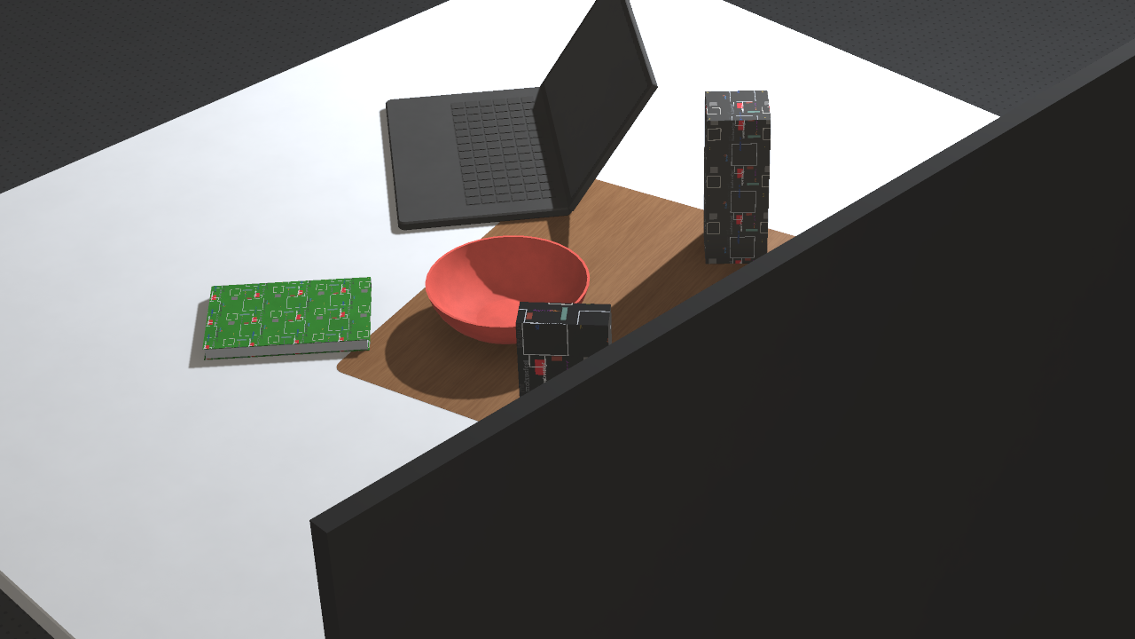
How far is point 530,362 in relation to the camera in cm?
211.3

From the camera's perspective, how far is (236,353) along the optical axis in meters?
2.35

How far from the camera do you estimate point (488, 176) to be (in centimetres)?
264.0

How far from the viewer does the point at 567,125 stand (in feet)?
8.81

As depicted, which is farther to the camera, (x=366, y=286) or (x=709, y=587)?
(x=366, y=286)

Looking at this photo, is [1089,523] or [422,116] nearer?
[1089,523]

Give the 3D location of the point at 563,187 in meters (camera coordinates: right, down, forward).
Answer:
(-0.005, -0.166, 2.613)

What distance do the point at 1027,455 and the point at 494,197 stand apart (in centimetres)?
77.0

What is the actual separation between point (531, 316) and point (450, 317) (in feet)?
0.77

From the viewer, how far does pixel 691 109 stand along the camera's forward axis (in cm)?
279.3

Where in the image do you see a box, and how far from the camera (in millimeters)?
(736, 176), 2411 millimeters

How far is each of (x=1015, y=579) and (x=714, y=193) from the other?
0.56m

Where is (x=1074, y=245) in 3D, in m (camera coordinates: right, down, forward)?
(0.502, -0.073, 2.057)

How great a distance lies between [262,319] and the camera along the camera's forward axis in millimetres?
2387

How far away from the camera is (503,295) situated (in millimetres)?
2433

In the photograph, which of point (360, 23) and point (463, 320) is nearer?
point (463, 320)

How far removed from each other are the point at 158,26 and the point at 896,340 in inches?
121.52

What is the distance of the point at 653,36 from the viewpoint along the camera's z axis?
296.9 cm

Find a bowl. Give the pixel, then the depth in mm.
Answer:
(500, 280), 2442 mm
